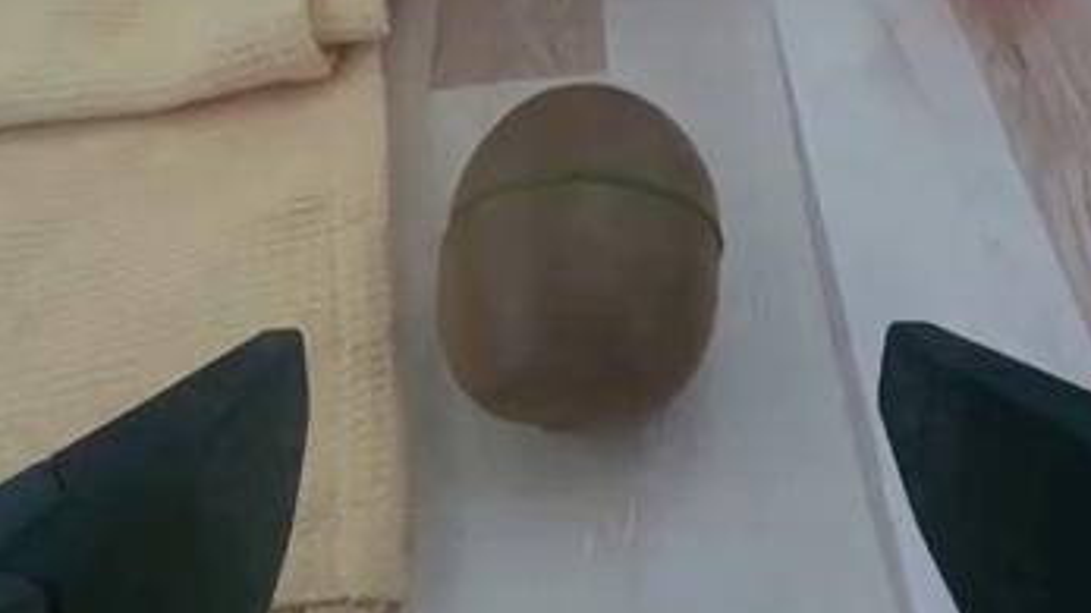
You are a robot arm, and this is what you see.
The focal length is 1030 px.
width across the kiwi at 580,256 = 4.9 centimeters
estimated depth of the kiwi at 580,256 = 17.0 centimeters
